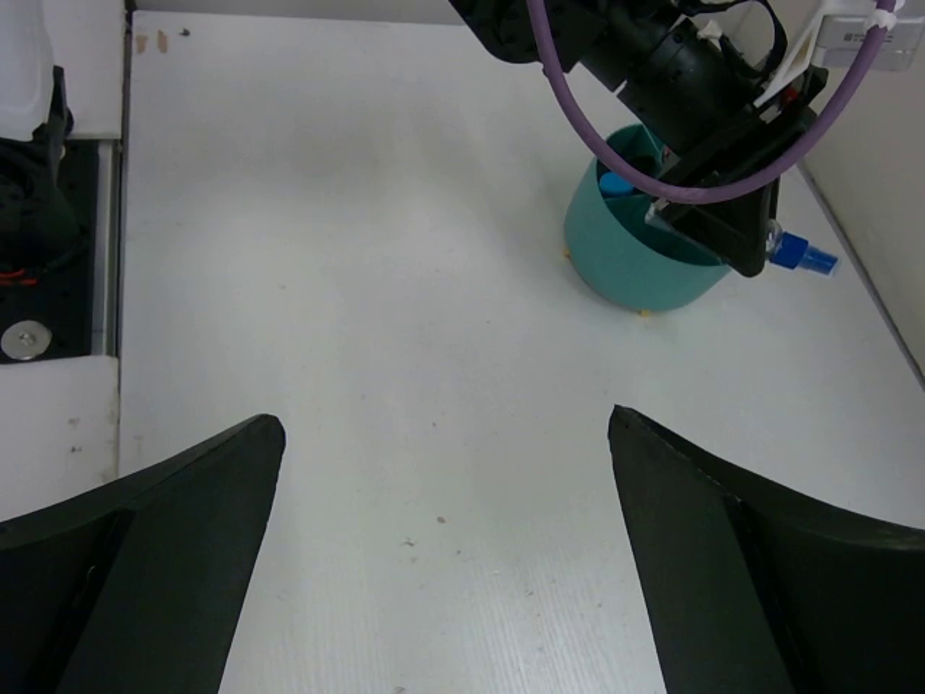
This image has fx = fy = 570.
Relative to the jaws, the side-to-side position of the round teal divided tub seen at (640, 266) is 14.3cm right.
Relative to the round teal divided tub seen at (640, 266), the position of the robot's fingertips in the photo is lower.
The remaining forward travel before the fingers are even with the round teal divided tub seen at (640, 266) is 25.3cm.
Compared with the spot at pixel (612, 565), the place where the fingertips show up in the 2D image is higher.
